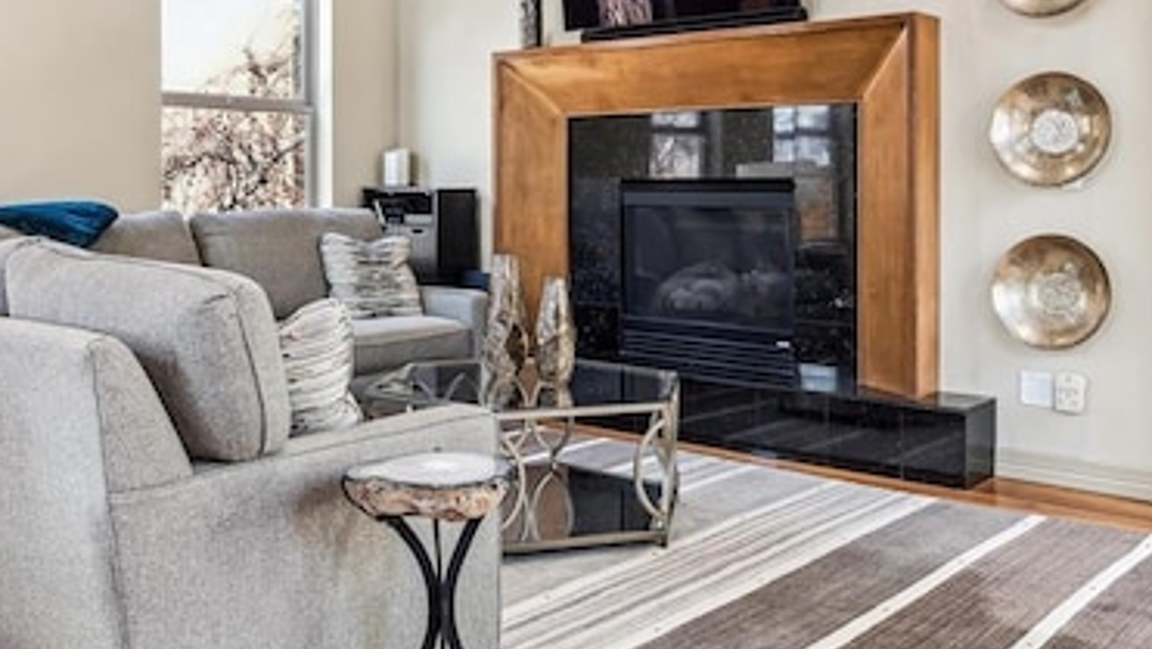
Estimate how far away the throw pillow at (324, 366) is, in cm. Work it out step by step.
Edge pixels: (311, 301), (330, 430)
Actual span ≈ 25.6 cm
Apparent span = sqrt((330 - 311)^2 + (430 - 301)^2) = 130 px
Focal length ≈ 1190 px
Distance from the camera = focal length * actual span / apparent span = 1190 * 25.6 / 130 = 234.3 cm
